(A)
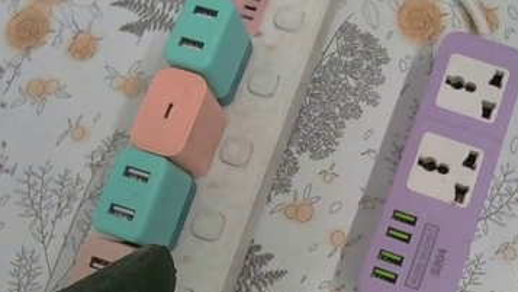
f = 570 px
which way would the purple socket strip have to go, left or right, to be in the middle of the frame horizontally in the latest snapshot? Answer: left
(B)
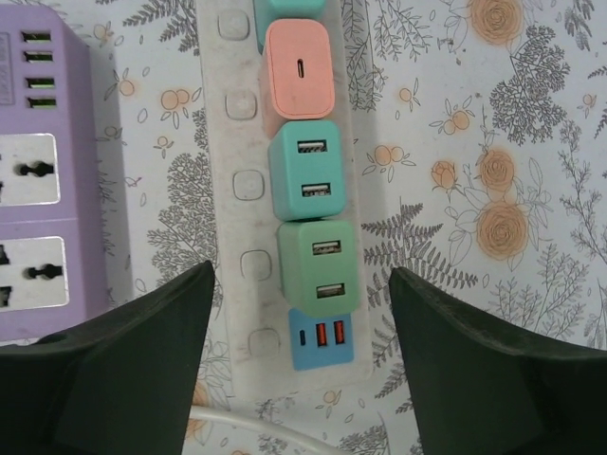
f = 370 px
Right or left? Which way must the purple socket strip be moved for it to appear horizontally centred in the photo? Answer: right
